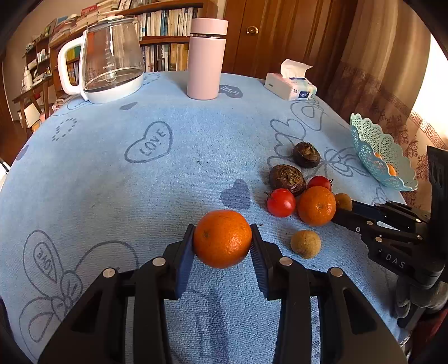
Spin the picture a full turn in its own plane. Which side of the large orange @ (223, 234) is the small tan fruit @ (305, 242) on then, left or right?
Answer: right
Which way should the wrist camera pan, right or left, to push the small tan fruit @ (305, 242) out of the image soonest?
Answer: left
Using a heat-style depth colormap where near is light and far is dark, would the large orange @ (223, 234) or the red tomato @ (280, 203) be the darker patch? Answer the red tomato @ (280, 203) or the large orange @ (223, 234).
Answer: the red tomato
